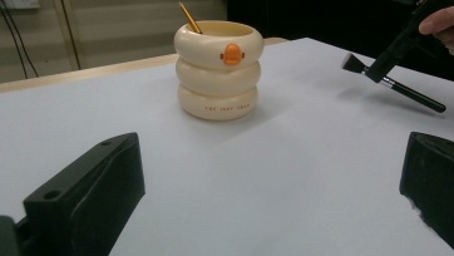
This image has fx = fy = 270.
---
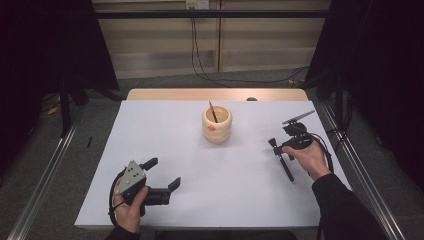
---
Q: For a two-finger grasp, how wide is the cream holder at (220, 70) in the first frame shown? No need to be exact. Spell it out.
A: Ten centimetres
